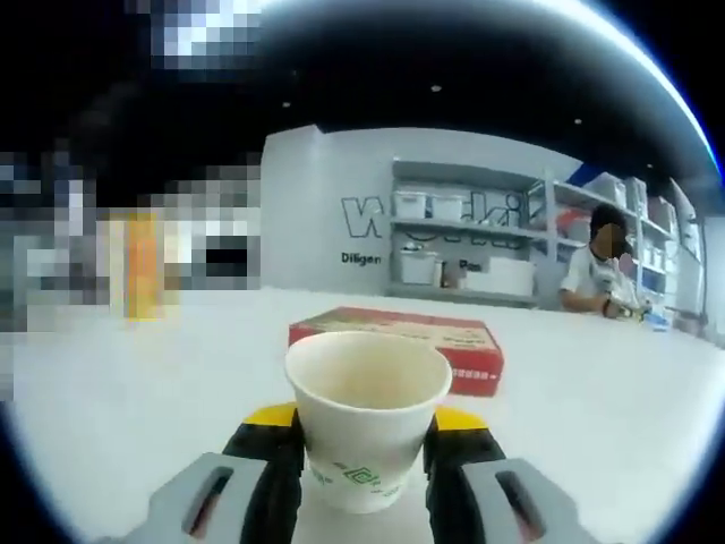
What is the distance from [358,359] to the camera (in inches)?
4.45

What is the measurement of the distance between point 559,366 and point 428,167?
2.240 m

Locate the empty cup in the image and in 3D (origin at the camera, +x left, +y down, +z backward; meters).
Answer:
(365, 425), at (0.000, 0.038, -0.062)

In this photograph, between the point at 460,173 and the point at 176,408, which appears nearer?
the point at 176,408

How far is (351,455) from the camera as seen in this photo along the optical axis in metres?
0.066

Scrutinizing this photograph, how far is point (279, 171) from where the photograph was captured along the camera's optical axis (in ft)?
8.733

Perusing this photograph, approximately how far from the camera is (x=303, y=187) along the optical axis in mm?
2658

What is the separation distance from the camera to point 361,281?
2.739m

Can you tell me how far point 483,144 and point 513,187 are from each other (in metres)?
0.679

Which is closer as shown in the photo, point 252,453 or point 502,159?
point 252,453

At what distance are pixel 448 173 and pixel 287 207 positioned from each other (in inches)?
75.72

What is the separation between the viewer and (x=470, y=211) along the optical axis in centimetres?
254.7

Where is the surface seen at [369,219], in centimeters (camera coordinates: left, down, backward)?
(-4.1, -85.1, -263.5)

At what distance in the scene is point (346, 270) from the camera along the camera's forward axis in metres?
2.748

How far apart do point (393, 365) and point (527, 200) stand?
3.172 metres

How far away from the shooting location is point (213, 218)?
3.190m

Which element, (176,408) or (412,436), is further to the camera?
(176,408)

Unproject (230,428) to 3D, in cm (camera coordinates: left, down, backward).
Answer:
(10.2, 10.2, -13.7)
